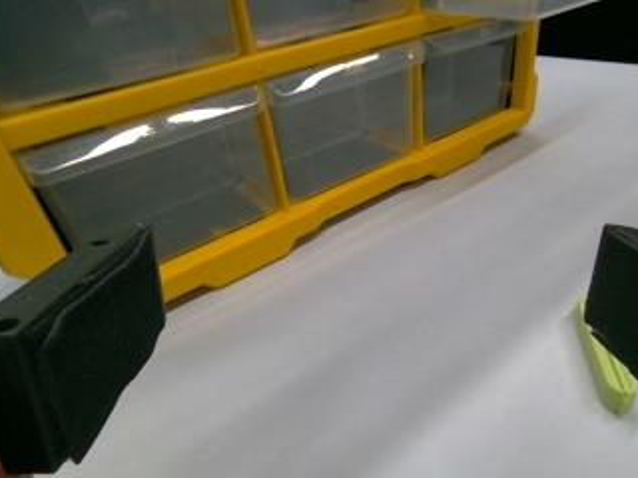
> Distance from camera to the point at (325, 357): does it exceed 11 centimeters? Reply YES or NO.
YES
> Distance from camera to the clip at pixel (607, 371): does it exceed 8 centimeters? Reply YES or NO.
YES
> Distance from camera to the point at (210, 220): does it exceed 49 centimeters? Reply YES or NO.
NO
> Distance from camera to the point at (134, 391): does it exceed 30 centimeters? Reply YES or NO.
NO
